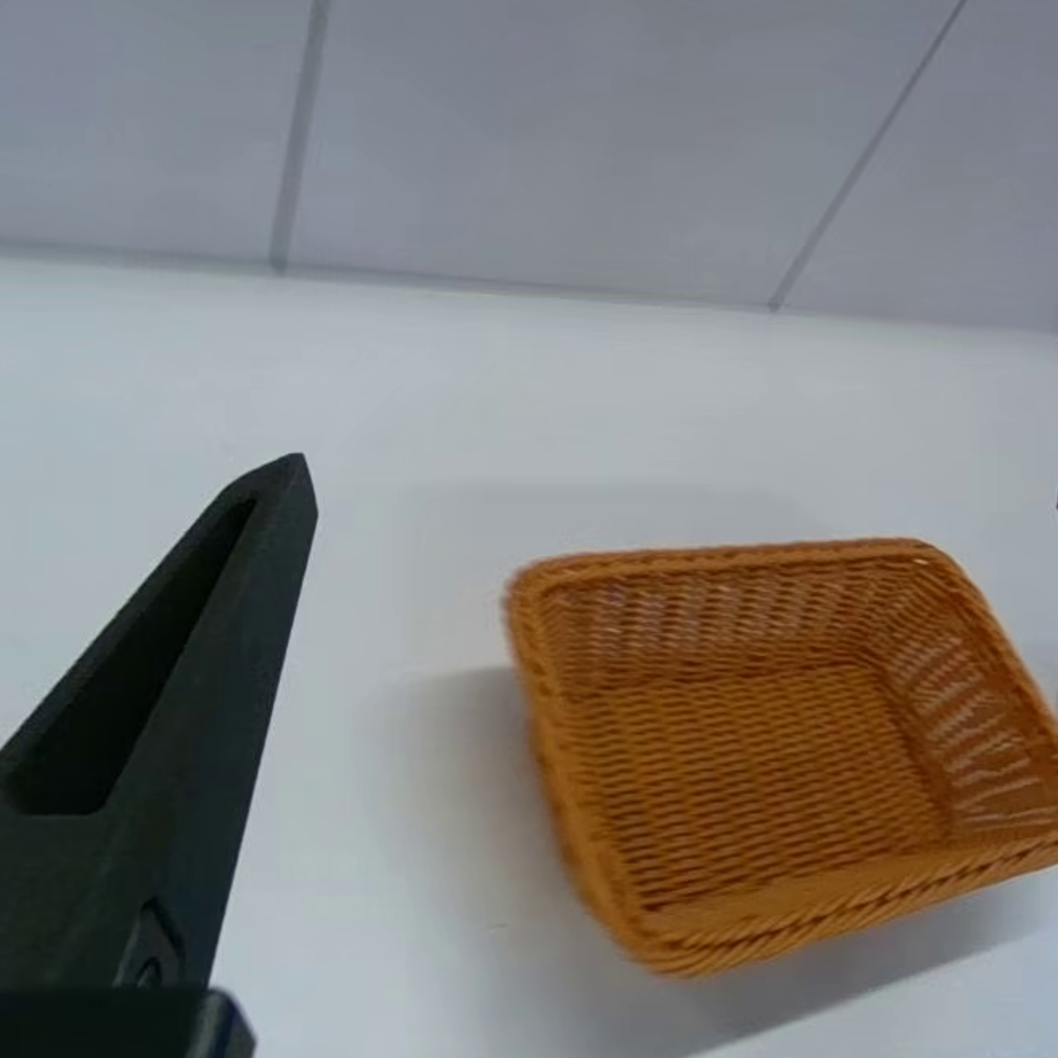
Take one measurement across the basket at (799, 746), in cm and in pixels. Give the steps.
Real span ≈ 18.9 cm
Edges: (751, 547), (855, 928)
Apparent span = √((855 - 751)² + (928 - 547)²) = 395 px
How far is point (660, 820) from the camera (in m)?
0.510
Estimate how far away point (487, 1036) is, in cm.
43.7
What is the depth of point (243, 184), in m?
0.617
